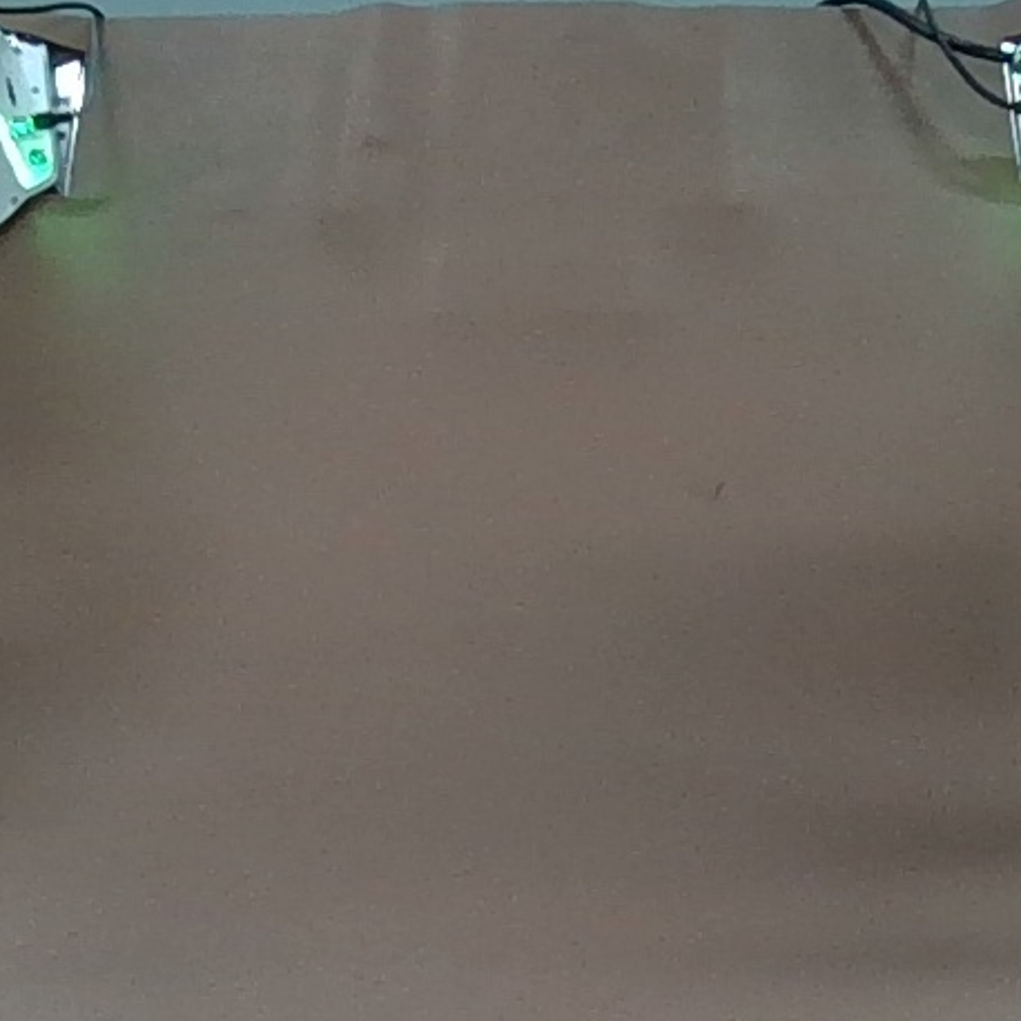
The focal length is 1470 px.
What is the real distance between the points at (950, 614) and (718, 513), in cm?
19.9
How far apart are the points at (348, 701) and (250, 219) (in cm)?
46.7
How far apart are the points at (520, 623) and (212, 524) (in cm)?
26.7
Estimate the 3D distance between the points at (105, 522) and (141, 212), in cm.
30.7
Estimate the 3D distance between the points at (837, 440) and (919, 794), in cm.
30.7
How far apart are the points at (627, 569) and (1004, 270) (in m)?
0.433
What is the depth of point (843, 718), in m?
1.121
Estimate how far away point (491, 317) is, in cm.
124.4
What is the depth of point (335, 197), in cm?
130.1
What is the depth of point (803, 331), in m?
1.251
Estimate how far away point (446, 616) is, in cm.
116.0
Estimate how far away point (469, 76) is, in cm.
134.0
